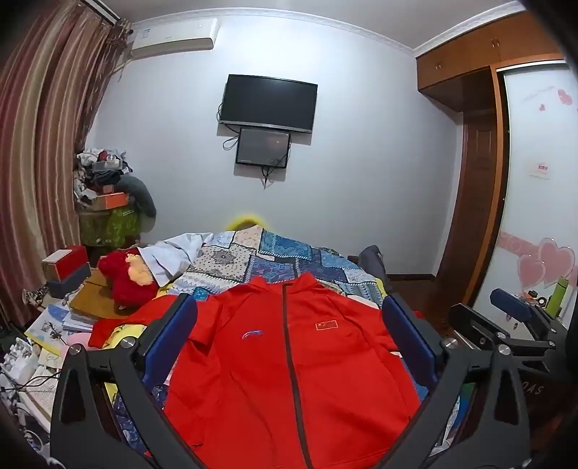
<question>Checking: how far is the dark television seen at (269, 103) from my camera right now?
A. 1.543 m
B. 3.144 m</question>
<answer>A. 1.543 m</answer>
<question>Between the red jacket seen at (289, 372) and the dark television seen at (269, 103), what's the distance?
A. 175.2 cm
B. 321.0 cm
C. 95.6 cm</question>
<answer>A. 175.2 cm</answer>
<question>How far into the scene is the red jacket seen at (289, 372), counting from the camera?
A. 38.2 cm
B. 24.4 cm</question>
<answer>A. 38.2 cm</answer>
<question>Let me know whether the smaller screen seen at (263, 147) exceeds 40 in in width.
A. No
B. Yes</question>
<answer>A. No</answer>
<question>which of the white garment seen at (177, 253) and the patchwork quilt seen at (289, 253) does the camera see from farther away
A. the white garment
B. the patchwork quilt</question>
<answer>B. the patchwork quilt</answer>
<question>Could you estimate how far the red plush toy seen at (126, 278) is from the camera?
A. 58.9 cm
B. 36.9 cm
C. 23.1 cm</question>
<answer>A. 58.9 cm</answer>
